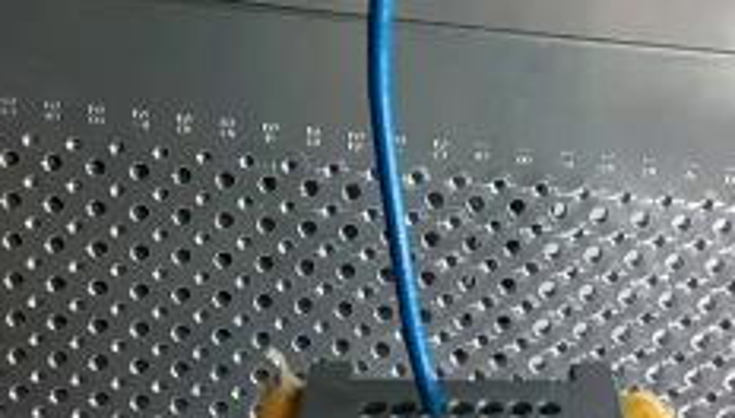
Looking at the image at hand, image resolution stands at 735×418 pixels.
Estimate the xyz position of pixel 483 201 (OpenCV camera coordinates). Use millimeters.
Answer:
(56, -4, 459)

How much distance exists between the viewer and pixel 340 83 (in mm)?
446

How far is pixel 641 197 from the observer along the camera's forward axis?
1.470ft

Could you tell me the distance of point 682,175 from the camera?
0.444 metres

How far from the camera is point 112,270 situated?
47.7cm

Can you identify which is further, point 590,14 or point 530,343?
point 530,343

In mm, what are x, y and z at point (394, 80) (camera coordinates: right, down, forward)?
(13, -59, 444)

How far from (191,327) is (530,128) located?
19.4 cm

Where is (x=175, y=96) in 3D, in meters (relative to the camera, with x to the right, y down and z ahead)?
(-0.087, -0.051, 0.454)

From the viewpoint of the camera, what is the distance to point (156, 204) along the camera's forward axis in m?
0.466

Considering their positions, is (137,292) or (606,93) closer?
(606,93)

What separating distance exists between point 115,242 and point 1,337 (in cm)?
8.0

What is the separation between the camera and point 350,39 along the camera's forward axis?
44.1cm

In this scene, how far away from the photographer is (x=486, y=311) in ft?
1.534

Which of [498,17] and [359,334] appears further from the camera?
[359,334]

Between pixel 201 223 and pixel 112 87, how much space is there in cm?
7.3

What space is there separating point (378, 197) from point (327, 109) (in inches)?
1.88

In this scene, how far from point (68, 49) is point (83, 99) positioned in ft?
0.076

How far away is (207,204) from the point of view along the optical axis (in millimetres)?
465

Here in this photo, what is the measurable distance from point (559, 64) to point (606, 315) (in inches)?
4.97

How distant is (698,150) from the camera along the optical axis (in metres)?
0.440
